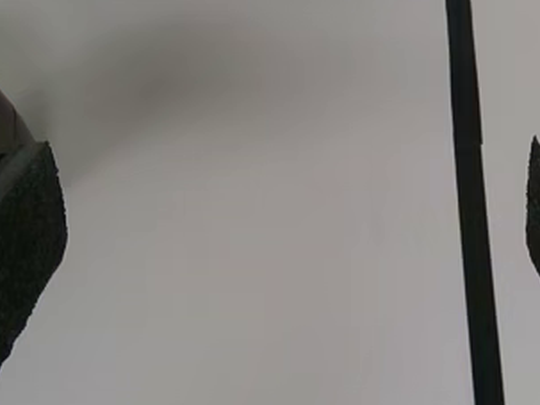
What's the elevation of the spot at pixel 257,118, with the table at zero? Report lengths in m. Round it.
0.00 m
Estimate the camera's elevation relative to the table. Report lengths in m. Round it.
0.43 m
